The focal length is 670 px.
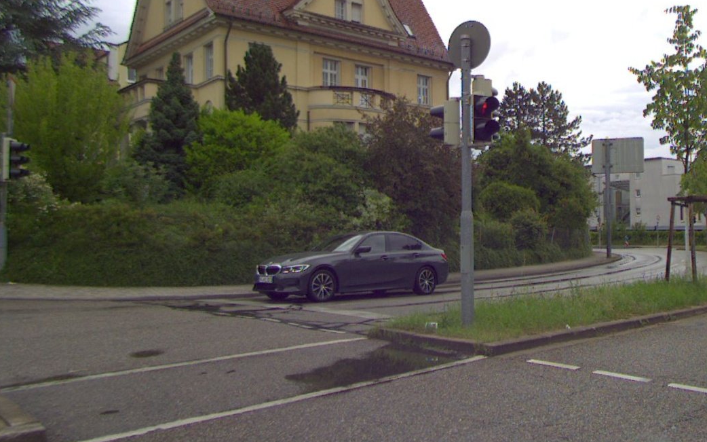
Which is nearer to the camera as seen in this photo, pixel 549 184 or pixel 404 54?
pixel 404 54

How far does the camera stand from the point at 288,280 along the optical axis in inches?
521

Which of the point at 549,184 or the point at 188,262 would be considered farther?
the point at 549,184

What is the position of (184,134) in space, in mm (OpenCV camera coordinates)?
(-5783, -2905, 24082)

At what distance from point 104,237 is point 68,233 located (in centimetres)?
79

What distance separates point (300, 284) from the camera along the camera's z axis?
13.5 metres

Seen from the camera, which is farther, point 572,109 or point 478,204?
point 572,109

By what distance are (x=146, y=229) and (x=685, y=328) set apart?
43.1ft

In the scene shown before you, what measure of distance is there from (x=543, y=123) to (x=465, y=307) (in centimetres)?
5966

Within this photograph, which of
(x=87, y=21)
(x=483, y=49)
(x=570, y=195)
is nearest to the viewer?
(x=483, y=49)

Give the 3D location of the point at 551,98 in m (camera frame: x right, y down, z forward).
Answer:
(20.44, -12.15, 66.48)

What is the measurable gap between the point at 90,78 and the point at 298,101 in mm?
12486

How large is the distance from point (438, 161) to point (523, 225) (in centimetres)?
868

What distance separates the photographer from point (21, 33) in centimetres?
2930

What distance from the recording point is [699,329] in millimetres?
7704

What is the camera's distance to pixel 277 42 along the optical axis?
3145 cm

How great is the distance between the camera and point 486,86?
26.6 feet

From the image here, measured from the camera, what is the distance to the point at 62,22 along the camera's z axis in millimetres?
32560

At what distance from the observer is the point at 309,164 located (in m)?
21.6

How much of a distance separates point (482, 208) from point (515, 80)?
41435 mm

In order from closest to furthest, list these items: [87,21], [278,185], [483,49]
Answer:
[483,49], [278,185], [87,21]

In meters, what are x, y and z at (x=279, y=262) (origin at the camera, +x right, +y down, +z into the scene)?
(-1.41, 0.77, 13.47)

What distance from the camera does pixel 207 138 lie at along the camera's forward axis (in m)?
23.7
